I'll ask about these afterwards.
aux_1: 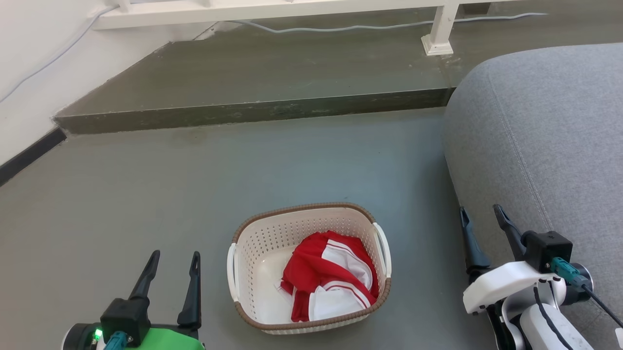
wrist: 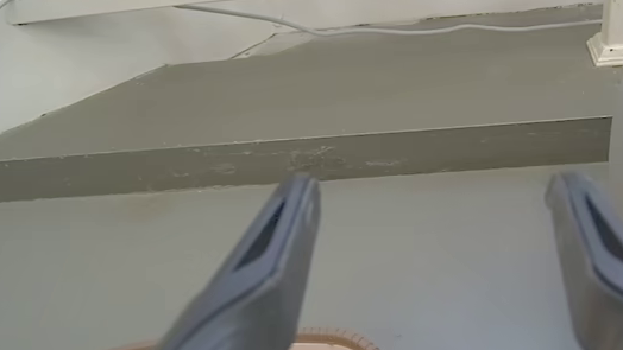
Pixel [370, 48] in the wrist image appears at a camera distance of 94.4 cm.
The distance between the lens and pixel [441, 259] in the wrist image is 67.0 cm.
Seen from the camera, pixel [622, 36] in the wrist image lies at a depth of 74.1 cm.
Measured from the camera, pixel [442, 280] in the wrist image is 64.6 cm away.
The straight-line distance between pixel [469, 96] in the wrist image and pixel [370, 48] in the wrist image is 23.3 cm.
